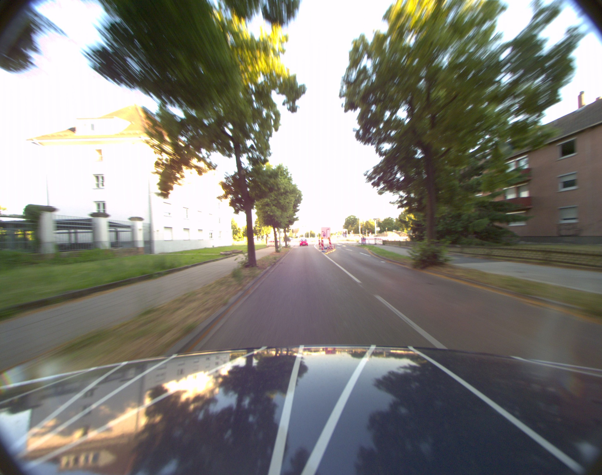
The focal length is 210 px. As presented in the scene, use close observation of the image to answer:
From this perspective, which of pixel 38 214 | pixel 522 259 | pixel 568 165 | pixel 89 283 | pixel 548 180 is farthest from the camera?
pixel 548 180

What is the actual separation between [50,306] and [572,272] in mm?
15735

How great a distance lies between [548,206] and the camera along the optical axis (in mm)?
19116

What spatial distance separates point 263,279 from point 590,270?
11535mm

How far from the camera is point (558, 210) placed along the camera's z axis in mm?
18486

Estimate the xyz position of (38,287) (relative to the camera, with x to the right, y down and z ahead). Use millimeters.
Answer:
(-7124, 1280, 5714)

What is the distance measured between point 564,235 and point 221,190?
2754 centimetres

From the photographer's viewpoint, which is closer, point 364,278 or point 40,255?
point 364,278

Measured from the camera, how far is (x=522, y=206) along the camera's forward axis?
20.6m

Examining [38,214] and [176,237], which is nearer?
[38,214]

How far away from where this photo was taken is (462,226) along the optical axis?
1895cm

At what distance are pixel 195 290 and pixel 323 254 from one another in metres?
13.9

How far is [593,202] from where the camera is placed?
16.2 metres

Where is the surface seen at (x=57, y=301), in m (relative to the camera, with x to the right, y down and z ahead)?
(-6.31, 1.58, 5.44)

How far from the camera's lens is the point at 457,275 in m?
7.84

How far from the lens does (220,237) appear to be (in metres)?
38.7

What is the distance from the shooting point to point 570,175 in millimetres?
17565

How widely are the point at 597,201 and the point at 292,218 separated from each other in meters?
27.2

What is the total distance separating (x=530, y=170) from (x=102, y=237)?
37879 mm

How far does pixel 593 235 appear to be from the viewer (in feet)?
53.3

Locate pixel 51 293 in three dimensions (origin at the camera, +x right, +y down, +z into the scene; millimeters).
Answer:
(-7372, 1587, 6212)

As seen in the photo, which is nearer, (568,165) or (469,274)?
(469,274)

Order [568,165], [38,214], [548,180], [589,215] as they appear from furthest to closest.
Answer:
[548,180]
[568,165]
[589,215]
[38,214]
